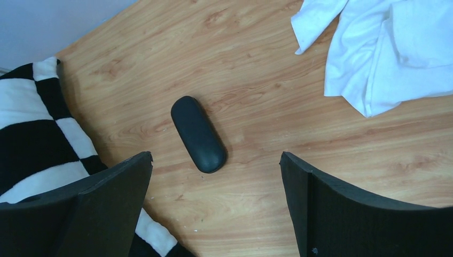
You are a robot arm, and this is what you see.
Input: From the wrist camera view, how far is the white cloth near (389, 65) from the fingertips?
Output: roughly 284 millimetres
